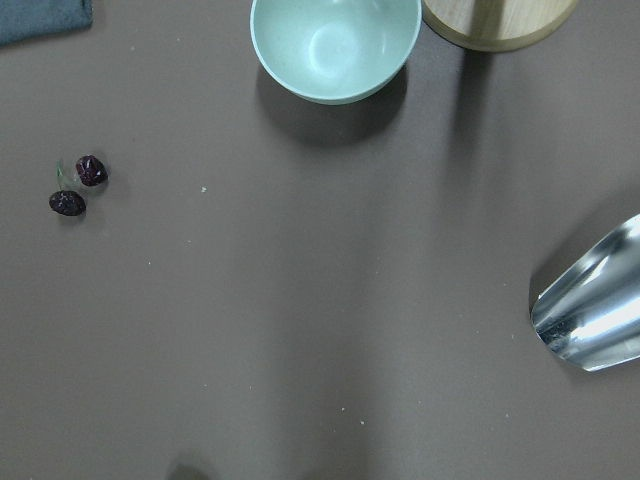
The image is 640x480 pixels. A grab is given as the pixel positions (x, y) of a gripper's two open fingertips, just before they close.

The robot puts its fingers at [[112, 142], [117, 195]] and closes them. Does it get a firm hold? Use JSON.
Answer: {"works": false, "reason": "slips"}

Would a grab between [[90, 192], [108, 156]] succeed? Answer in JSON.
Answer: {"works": true}

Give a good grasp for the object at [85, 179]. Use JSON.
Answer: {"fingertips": [[77, 180], [116, 165]]}

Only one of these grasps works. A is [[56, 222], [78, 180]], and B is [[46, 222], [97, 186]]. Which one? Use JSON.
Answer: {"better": "A", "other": "blocked"}

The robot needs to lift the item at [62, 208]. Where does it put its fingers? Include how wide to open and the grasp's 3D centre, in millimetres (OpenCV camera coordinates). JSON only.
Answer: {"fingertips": [[46, 206], [96, 200]], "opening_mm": 52, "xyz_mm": [-234, -33, 433]}

